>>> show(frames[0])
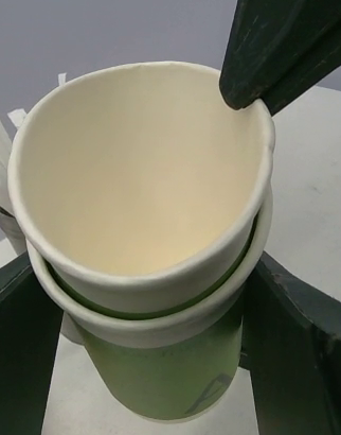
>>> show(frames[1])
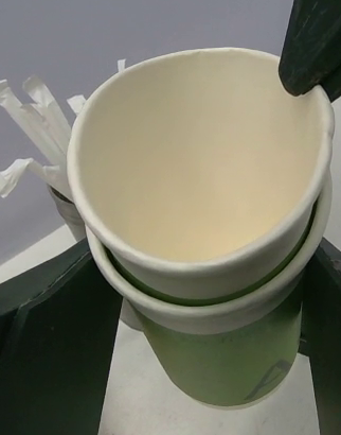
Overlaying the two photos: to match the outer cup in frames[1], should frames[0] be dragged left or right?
Right.

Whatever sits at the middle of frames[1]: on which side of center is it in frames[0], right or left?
Left.

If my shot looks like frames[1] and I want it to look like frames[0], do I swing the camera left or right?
Right.

